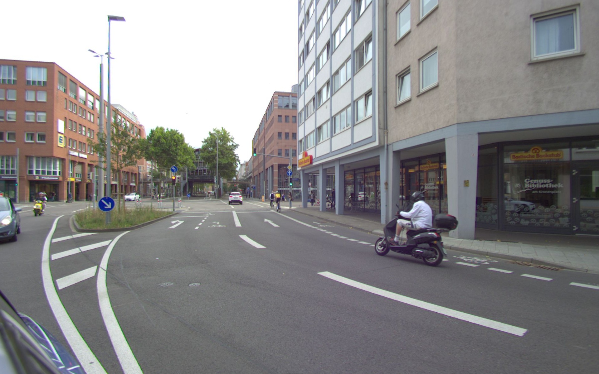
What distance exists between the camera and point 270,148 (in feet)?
211

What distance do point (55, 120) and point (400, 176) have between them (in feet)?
190

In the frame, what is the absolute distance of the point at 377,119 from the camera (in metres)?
14.9

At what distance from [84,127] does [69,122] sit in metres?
6.12

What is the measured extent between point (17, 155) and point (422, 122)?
6172 cm

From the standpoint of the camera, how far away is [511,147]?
43.1 feet

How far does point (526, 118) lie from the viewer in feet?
30.3

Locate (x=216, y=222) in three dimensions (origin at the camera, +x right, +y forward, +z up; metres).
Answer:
(-4.38, 17.40, -1.98)

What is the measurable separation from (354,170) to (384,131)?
11.2 meters

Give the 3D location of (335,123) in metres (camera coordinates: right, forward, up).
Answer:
(2.79, 21.52, 4.17)

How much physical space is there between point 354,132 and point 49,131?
54503mm

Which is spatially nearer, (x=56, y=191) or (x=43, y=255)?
(x=43, y=255)

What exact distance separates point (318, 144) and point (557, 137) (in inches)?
620

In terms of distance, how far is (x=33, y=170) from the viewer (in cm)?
5034

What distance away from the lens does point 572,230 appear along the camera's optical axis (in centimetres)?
1087

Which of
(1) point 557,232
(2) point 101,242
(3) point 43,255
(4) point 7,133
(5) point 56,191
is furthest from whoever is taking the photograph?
(5) point 56,191

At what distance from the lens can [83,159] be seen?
199 feet

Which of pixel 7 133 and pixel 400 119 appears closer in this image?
pixel 400 119

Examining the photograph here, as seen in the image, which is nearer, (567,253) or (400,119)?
(567,253)

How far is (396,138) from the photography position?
548 inches

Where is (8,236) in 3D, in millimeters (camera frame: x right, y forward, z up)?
(-9232, 10047, -1591)

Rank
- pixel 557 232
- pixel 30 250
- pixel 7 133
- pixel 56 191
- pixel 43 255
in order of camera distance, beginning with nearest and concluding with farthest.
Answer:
pixel 43 255 → pixel 30 250 → pixel 557 232 → pixel 7 133 → pixel 56 191

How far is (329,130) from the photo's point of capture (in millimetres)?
21646
